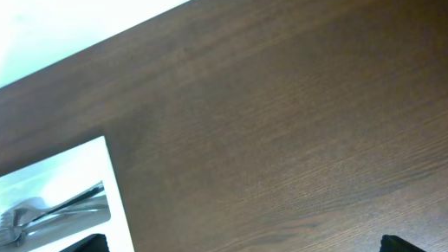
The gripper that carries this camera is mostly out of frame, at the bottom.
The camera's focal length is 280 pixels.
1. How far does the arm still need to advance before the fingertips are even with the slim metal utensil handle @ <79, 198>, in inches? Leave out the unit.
10.7
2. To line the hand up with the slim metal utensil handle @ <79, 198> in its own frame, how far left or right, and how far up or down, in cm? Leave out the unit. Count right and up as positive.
-24.2, -17.4
